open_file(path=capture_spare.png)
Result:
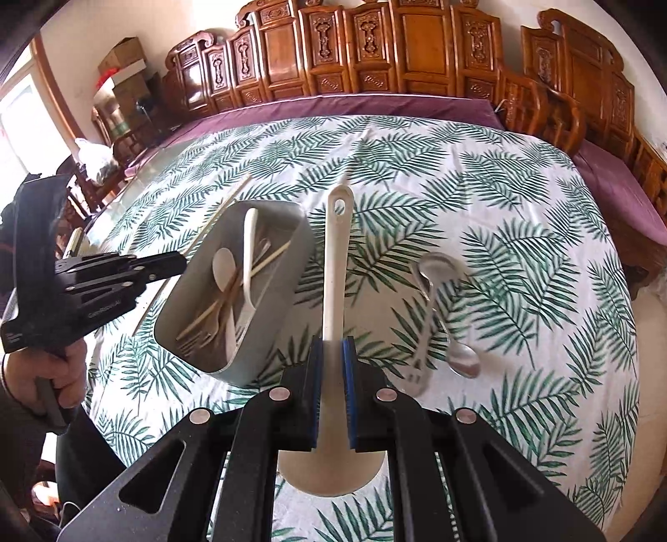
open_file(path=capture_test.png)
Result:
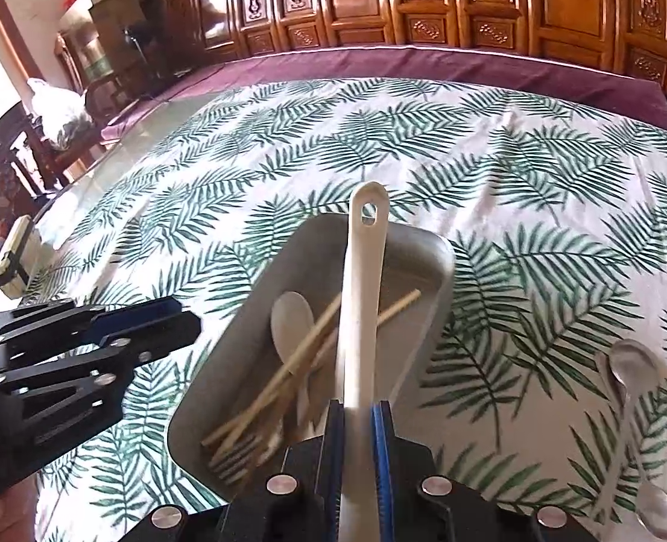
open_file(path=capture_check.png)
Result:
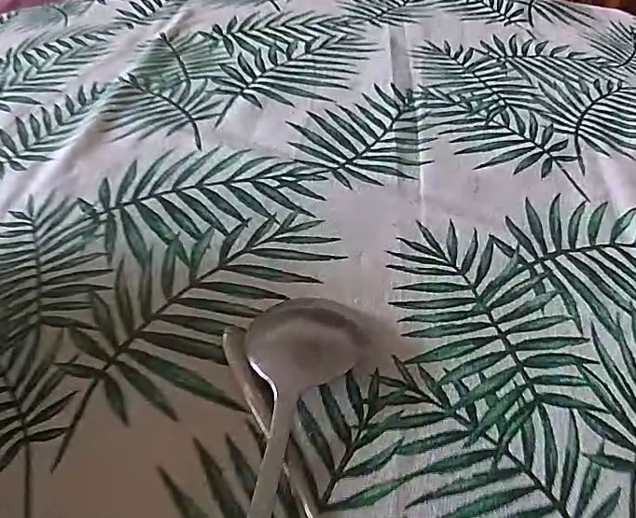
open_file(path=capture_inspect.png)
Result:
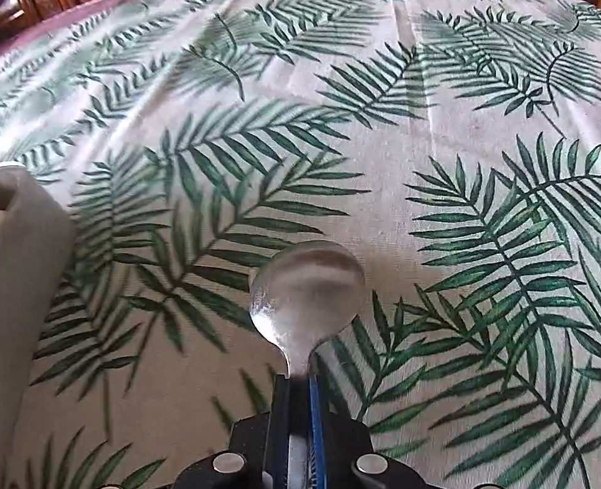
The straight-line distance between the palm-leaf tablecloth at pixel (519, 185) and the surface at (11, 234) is 0.251 meters.
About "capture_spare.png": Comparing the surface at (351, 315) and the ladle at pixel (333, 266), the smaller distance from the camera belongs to the ladle at pixel (333, 266).
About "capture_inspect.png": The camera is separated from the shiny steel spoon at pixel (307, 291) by 0.136 meters.
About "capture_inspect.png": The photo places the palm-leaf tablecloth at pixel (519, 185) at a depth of 0.174 meters.
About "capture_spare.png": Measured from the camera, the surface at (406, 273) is 0.272 meters away.
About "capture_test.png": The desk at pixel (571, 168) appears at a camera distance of 0.339 meters.
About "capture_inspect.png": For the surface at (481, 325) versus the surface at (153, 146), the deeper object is the surface at (153, 146).
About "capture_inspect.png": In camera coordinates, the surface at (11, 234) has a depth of 0.144 meters.
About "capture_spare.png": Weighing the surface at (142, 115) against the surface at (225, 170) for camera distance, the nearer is the surface at (225, 170).
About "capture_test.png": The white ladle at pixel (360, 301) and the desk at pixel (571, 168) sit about 0.347 meters from each other.
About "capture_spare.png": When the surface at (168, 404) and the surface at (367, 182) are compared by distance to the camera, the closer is the surface at (168, 404).
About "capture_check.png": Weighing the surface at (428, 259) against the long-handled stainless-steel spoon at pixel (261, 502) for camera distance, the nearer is the long-handled stainless-steel spoon at pixel (261, 502).
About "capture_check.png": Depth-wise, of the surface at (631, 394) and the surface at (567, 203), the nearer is the surface at (631, 394).
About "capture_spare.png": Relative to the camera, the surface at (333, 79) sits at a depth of 0.953 meters.
